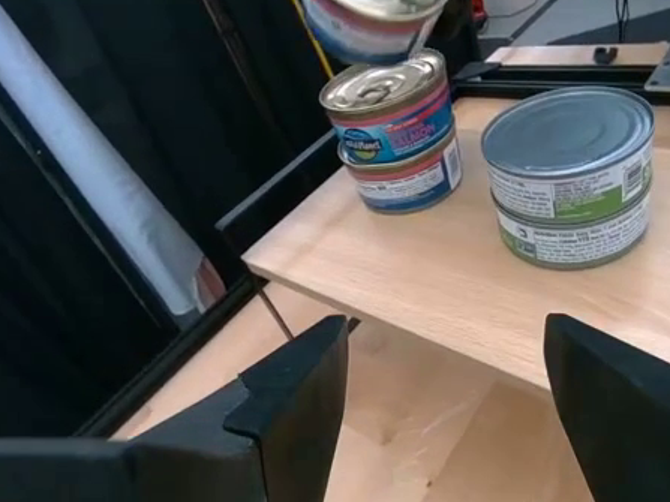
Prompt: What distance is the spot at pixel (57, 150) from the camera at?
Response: 130.3 cm

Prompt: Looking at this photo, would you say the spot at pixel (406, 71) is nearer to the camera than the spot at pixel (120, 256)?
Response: yes

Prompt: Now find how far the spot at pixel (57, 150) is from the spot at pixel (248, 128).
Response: 65.2 cm

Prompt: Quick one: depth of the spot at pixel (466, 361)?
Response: 24.8 cm

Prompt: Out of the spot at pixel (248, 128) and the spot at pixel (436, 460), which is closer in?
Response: the spot at pixel (436, 460)

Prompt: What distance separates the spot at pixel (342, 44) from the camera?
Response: 28.7 cm

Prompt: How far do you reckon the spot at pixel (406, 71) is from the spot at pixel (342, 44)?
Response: 5.1 cm

